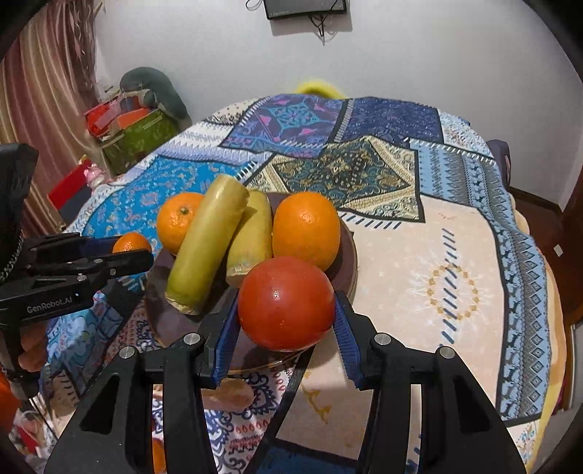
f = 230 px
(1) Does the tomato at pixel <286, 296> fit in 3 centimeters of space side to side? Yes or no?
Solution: No.
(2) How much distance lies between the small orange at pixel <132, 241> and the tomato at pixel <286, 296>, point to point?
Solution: 14 centimeters.
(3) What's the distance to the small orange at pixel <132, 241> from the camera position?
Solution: 15 centimeters.
